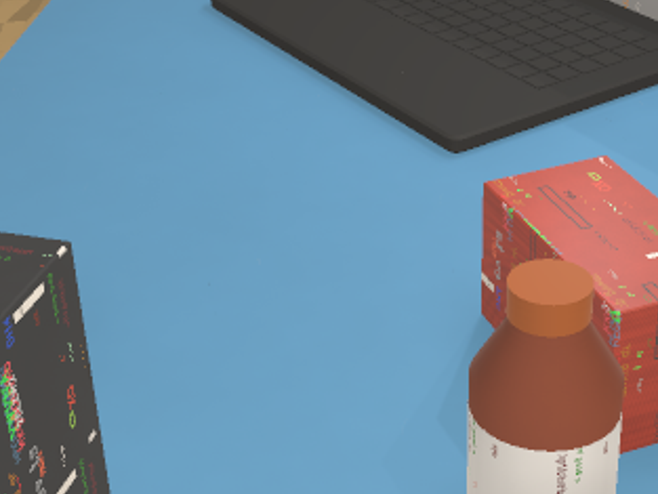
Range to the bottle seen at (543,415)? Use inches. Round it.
19 inches

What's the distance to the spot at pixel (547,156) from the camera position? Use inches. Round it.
33 inches

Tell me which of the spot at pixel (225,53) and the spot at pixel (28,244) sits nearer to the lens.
the spot at pixel (28,244)

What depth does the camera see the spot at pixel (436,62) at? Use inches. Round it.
37 inches

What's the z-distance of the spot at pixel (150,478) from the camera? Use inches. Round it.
24 inches

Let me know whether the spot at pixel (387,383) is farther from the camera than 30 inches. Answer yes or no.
no

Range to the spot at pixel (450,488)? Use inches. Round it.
24 inches

